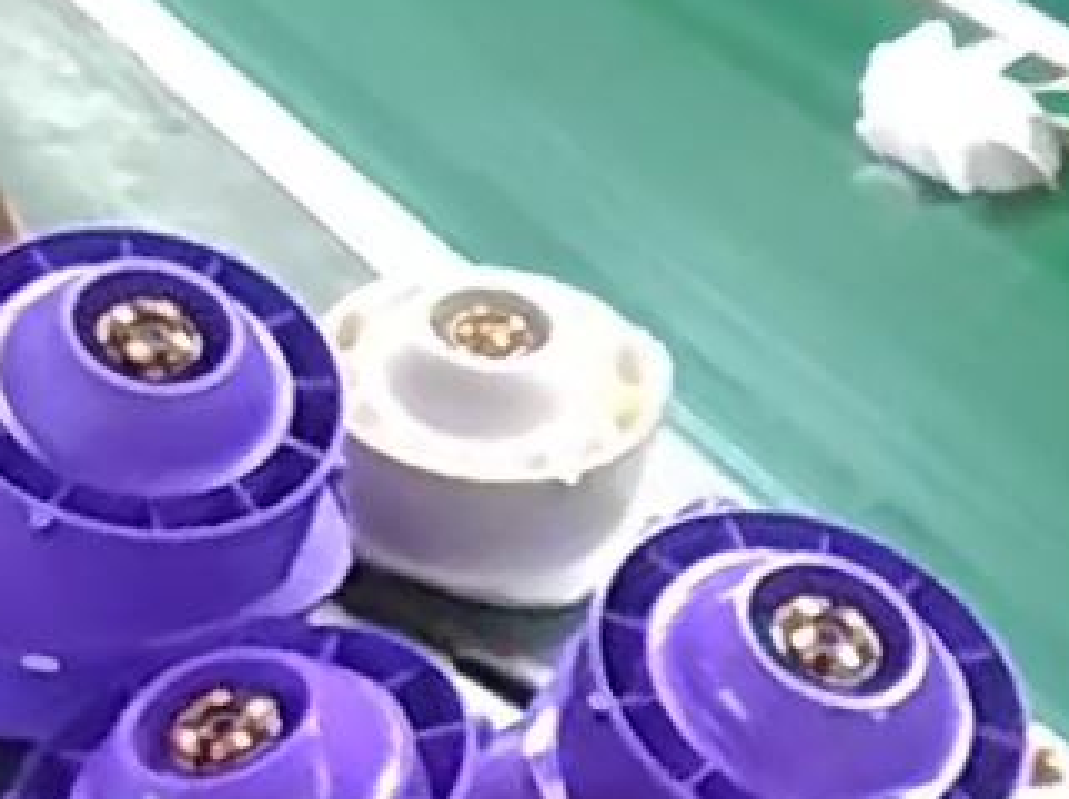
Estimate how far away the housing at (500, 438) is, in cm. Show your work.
Edge pixels: (340, 381), (673, 381)
Real size ~ 12.5 cm
Apparent size = 673 - 340 = 333 px
Focal length ~ 1990 px
Distance from the camera = focal length * real size / apparent size = 1990 * 12.5 / 333 = 74.7 cm
